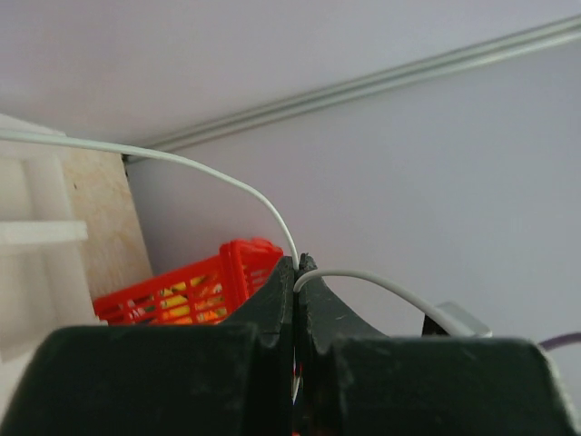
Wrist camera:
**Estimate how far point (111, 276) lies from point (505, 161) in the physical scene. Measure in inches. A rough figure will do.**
29 in

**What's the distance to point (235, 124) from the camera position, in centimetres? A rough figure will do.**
71 cm

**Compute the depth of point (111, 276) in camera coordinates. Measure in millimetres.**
567 mm

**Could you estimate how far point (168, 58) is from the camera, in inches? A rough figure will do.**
16 in

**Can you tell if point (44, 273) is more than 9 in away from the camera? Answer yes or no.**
Yes

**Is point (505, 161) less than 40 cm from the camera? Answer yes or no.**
No

